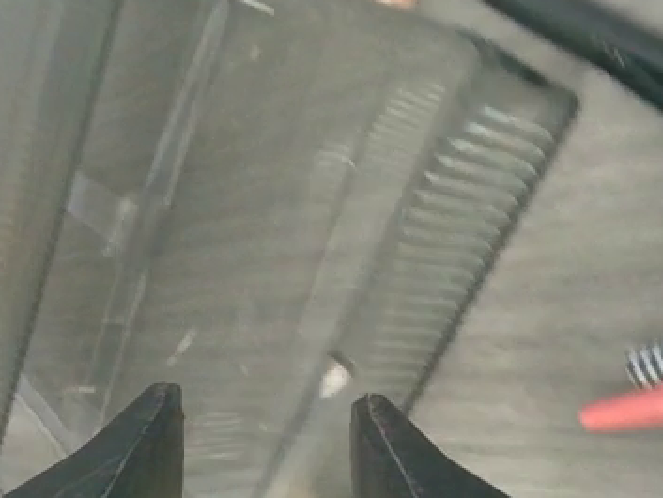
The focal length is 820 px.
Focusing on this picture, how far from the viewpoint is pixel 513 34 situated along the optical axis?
248 mm

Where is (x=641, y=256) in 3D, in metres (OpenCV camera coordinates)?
(0.078, 0.002, 0.212)

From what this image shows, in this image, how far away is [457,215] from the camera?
25.0cm

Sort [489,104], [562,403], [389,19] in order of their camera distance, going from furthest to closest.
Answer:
[389,19]
[489,104]
[562,403]

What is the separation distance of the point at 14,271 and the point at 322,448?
13.7cm

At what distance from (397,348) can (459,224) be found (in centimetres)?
4.3

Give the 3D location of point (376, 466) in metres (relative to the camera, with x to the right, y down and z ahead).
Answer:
(0.006, 0.028, 0.105)

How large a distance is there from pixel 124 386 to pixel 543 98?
0.634ft

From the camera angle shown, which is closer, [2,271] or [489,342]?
[489,342]

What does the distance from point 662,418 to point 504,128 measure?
93 millimetres

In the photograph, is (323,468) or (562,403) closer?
(562,403)

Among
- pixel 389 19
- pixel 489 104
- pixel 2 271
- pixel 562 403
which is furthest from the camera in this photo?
pixel 2 271

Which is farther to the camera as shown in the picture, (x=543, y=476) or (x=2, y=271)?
(x=2, y=271)

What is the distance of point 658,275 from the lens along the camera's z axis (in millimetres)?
208

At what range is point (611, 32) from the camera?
0.220 m

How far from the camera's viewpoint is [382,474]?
0.101m

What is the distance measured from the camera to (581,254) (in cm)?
22.3

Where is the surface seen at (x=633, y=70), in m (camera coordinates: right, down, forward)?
(0.076, -0.044, 0.213)

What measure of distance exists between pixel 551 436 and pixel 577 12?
11.5 centimetres

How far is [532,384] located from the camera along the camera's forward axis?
0.744 feet

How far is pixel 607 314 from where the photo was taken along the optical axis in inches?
8.48

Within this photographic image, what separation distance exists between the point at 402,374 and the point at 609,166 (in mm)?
86

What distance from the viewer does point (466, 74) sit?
0.830ft
